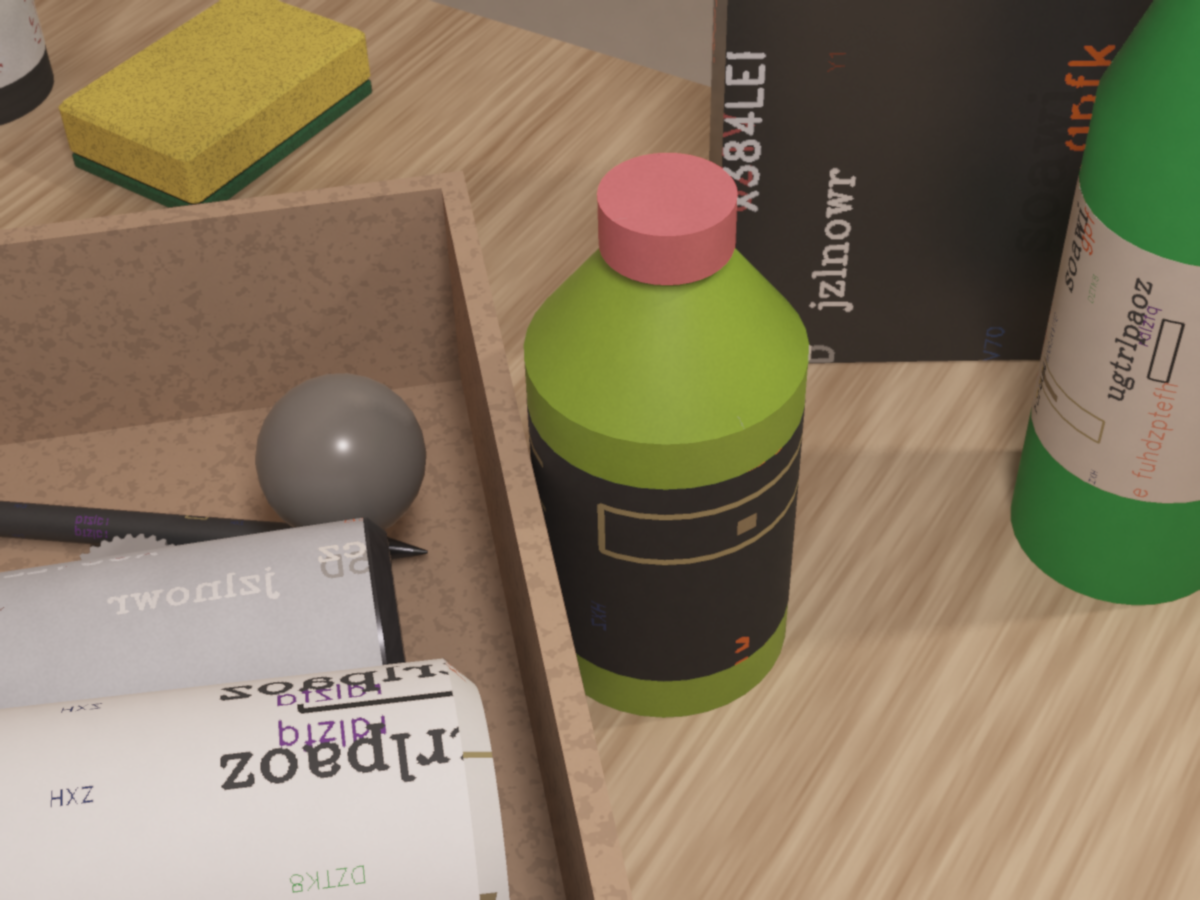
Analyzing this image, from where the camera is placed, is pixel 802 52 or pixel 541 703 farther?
pixel 802 52

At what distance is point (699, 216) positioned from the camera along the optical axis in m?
0.369

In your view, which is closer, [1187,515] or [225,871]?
[225,871]

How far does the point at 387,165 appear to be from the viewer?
0.627 m

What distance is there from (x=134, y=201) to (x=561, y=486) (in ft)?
0.906

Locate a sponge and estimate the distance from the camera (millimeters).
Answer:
(217, 101), 610 millimeters

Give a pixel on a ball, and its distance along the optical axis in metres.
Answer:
(340, 453), 0.423 metres

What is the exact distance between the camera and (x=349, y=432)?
424mm

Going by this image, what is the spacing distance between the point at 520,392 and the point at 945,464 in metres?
0.130

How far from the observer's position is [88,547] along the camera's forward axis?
1.615ft

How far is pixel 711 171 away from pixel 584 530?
0.292ft

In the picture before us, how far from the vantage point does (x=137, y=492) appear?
50.8 centimetres

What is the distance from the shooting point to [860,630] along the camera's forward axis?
18.47 inches

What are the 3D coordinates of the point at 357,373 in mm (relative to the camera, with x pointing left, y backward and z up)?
(73, -530, 23)

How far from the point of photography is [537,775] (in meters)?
0.434

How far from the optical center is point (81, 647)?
383 millimetres

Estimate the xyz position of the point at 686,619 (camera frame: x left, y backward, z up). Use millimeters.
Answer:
(-21, -423, -41)

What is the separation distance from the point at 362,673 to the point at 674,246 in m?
0.109

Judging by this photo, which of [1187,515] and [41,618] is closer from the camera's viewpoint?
[41,618]
